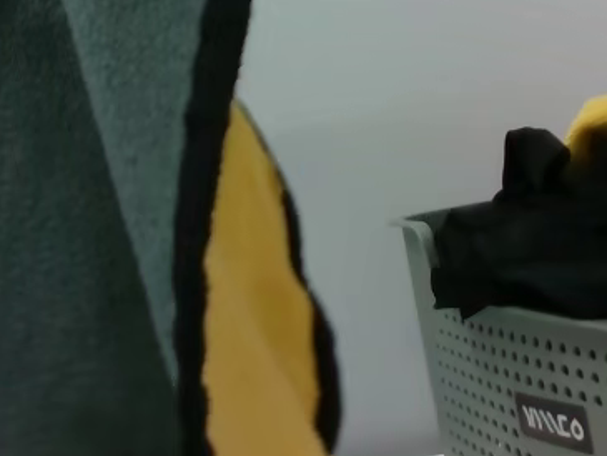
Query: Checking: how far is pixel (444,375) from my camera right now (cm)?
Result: It's about 59.0cm away.
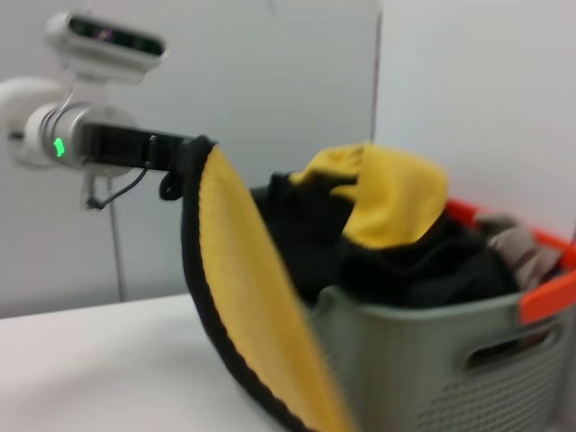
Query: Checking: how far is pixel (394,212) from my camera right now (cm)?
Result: It's about 49.7cm away.
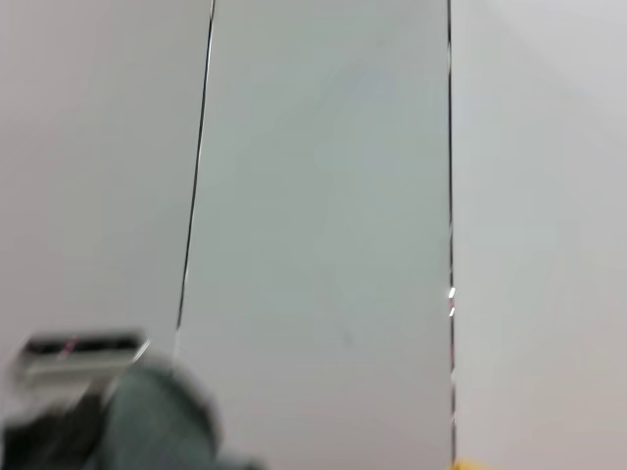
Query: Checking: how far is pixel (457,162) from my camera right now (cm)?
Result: It's about 89.0cm away.
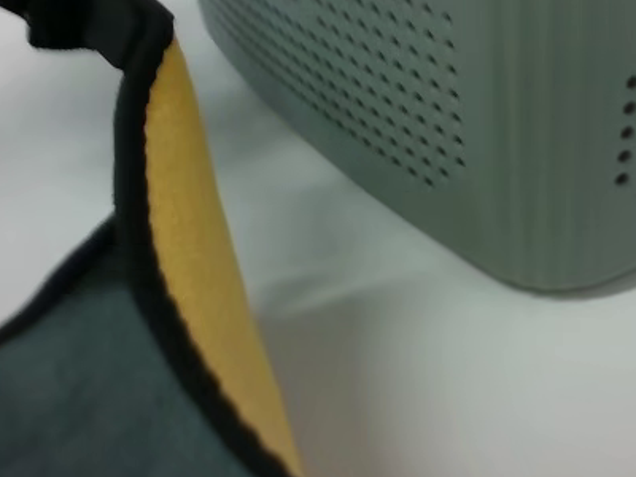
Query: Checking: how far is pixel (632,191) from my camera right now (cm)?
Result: It's about 33.7cm away.
